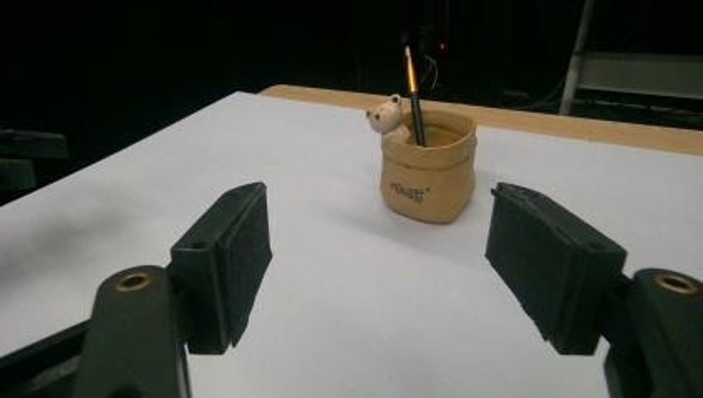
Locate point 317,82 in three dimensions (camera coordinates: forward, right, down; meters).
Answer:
(1.477, -0.137, -0.478)

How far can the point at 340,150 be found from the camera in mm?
456

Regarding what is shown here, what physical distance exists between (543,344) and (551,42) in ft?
5.597

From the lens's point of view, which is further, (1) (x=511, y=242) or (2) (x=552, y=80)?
(2) (x=552, y=80)

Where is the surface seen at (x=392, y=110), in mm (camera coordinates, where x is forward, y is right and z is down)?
(284, 32, -70)

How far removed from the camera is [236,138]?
532 millimetres

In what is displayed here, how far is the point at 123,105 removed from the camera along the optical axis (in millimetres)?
901

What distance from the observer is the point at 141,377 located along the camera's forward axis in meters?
0.047

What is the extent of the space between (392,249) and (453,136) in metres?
0.115

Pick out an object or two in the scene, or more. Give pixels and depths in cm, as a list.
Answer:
- slim dark pencil (413, 93): 31.9 cm
- squat tan pot (428, 169): 28.1 cm

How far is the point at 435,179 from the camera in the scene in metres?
0.285

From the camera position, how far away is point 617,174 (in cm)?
33.0

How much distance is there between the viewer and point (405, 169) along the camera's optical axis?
0.293 metres

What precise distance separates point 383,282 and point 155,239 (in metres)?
0.244

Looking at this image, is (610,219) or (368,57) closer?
(610,219)

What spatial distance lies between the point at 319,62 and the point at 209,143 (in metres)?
1.036

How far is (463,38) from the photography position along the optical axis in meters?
1.747

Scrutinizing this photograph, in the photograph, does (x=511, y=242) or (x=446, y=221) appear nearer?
(x=511, y=242)
